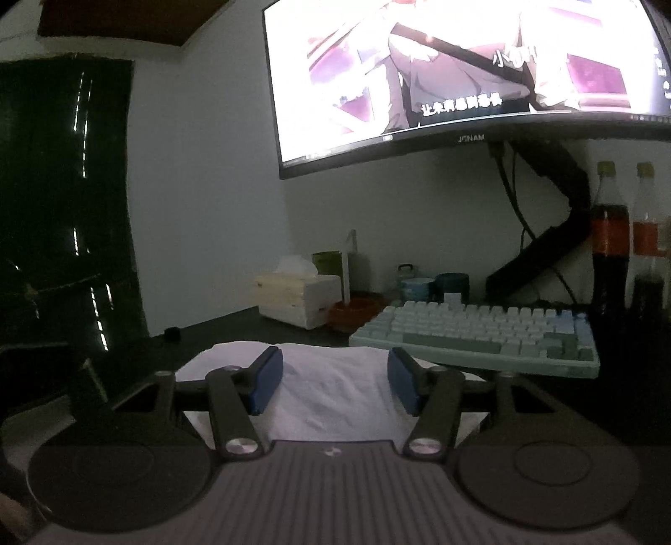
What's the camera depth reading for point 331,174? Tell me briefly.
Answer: Relative to the camera, point 331,174 sits at a depth of 74.9 centimetres.
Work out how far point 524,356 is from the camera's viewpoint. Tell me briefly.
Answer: Point 524,356 appears at a camera distance of 28.0 centimetres.
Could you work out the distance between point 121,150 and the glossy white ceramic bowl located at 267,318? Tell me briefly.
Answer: This image doesn't seem to have a glossy white ceramic bowl in it.
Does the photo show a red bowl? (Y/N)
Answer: Y
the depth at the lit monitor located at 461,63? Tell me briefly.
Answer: The camera is separated from the lit monitor located at 461,63 by 28.4 centimetres.
